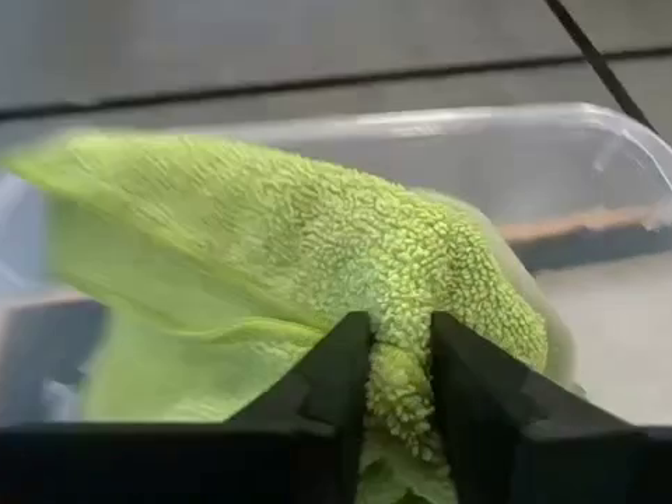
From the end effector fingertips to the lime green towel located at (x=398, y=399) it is 26 mm.
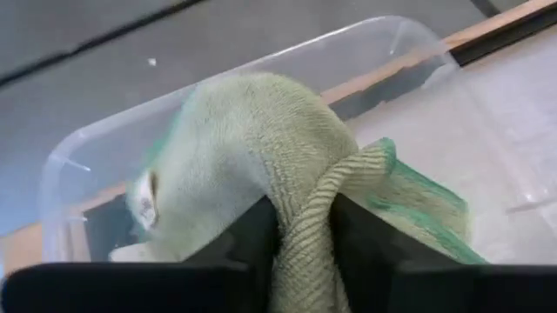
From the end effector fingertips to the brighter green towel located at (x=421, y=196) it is 50 mm.
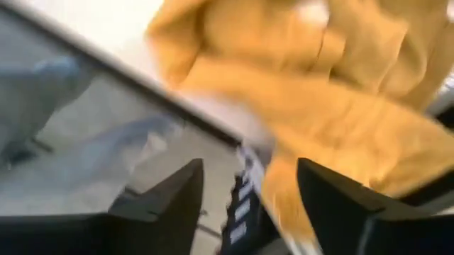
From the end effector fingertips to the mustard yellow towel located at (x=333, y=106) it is 94 mm.
